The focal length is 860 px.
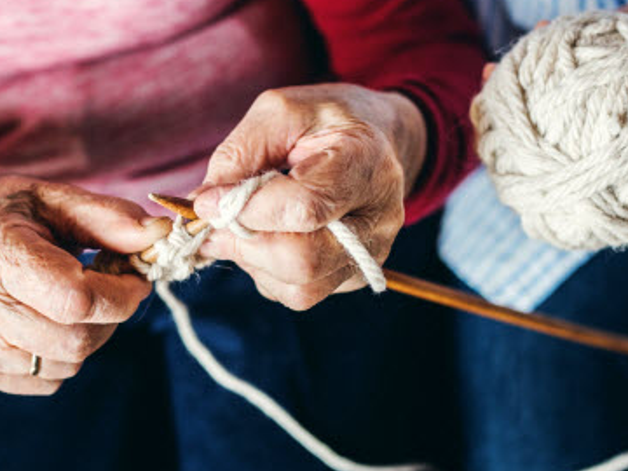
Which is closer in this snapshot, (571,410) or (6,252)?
(6,252)

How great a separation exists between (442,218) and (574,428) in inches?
8.7

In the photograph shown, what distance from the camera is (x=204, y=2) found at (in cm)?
73

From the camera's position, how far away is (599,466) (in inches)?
28.7

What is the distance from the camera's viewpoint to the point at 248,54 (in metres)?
0.75

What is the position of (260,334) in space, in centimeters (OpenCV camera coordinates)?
(-4, 8, 71)

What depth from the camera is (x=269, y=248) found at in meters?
0.47

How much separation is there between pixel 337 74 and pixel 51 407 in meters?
0.38

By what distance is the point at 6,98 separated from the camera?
711 millimetres

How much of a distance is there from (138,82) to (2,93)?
0.11 m

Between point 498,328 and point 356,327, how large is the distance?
0.44 feet

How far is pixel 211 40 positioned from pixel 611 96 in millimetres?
350

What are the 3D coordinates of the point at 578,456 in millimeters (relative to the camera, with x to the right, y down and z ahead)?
(219, 184, 729)

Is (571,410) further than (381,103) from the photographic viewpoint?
Yes

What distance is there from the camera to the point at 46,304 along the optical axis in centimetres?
47

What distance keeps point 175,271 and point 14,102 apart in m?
0.30

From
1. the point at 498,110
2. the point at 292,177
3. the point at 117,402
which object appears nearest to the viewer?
the point at 292,177

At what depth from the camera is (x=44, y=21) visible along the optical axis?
2.24ft

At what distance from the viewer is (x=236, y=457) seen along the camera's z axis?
2.30 ft

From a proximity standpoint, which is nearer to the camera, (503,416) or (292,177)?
(292,177)

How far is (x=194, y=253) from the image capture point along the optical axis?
0.50 metres

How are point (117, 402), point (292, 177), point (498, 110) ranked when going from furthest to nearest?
point (117, 402) > point (498, 110) > point (292, 177)

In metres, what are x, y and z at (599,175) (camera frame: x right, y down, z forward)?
(0.18, -0.04, 0.55)
